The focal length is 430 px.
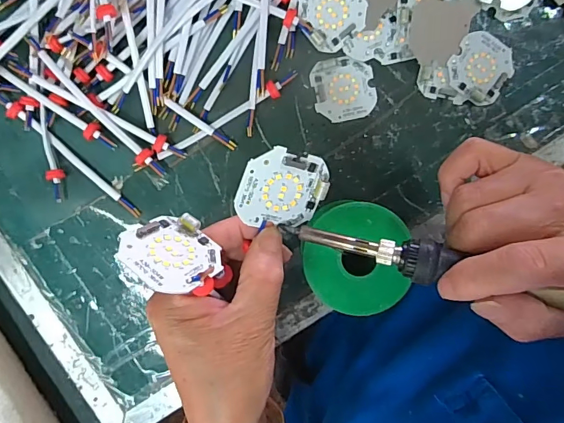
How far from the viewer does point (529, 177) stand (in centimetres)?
21.3

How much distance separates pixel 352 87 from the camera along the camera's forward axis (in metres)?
0.320

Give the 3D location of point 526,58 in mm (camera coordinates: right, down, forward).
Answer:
(185, -117, 319)

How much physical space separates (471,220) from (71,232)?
28.5cm

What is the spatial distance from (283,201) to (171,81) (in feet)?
0.481

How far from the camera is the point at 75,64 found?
317 millimetres

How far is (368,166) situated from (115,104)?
19.7 cm

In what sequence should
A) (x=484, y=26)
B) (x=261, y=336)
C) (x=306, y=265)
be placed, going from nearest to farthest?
1. (x=261, y=336)
2. (x=306, y=265)
3. (x=484, y=26)

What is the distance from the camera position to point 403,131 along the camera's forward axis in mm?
324

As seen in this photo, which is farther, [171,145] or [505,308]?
[171,145]

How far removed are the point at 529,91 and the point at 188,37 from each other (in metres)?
0.258

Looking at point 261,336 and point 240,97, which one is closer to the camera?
point 261,336

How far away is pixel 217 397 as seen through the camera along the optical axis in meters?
0.216

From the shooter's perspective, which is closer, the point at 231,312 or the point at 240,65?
the point at 231,312

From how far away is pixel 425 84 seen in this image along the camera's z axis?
0.320m

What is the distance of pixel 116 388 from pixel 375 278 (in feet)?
0.745

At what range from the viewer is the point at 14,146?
0.328 m

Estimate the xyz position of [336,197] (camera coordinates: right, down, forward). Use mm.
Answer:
(42, -13, 330)

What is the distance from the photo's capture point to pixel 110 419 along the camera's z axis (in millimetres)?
350

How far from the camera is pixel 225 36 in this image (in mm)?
316

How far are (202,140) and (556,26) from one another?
0.277m

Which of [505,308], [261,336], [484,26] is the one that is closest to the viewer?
[505,308]

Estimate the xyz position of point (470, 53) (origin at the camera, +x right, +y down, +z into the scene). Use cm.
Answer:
(14.0, -11.9, 31.3)
